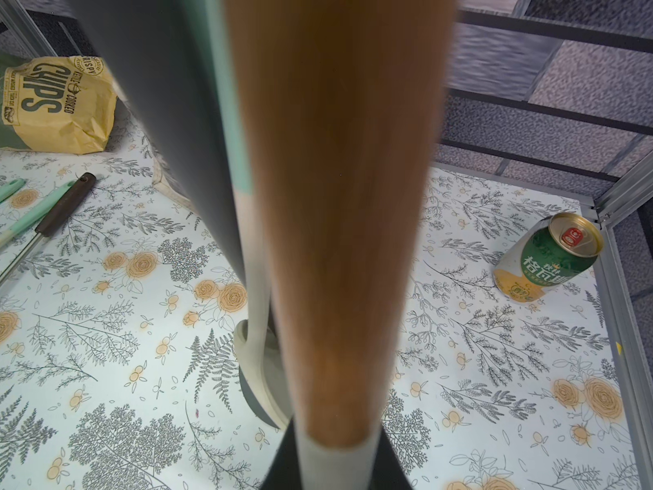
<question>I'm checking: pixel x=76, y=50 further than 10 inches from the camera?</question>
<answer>yes</answer>
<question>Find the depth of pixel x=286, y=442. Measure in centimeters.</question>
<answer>6.4 centimeters, roughly.</answer>
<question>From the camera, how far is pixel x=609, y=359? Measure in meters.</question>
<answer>Looks like 0.340 meters.</answer>
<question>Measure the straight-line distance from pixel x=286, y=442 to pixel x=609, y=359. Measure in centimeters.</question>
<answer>Straight line: 47.0 centimeters.</answer>
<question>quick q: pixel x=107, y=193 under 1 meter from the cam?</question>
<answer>yes</answer>
